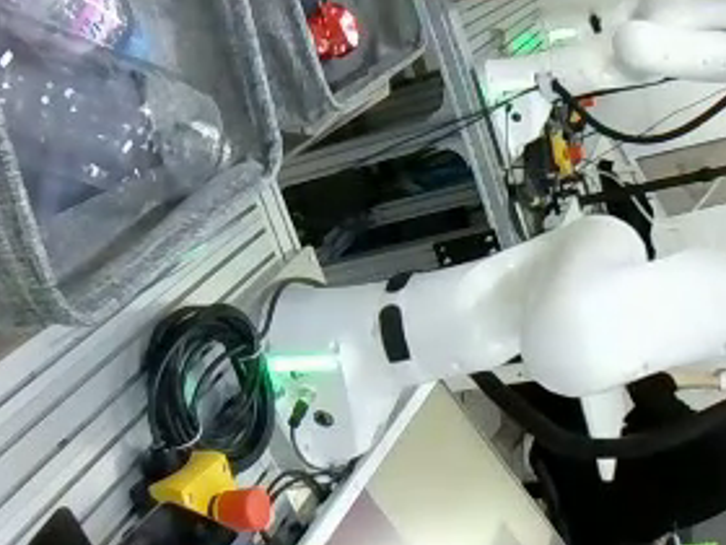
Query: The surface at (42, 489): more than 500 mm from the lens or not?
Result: Yes.
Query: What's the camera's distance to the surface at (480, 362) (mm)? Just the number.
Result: 901
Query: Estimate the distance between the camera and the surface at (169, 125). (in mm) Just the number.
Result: 647
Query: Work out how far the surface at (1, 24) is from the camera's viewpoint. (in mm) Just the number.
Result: 502
